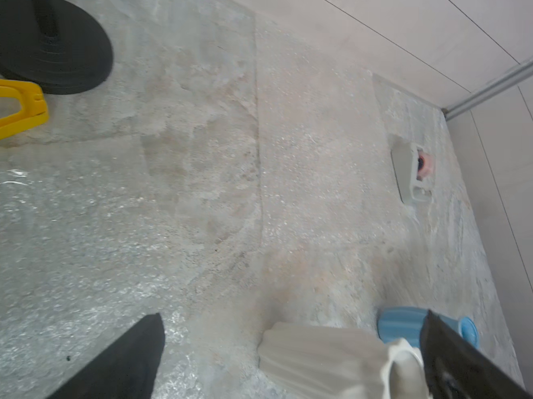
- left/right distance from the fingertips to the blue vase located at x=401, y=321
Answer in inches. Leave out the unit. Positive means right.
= +5.9
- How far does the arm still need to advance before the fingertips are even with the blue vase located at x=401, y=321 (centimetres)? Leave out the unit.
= 18.5
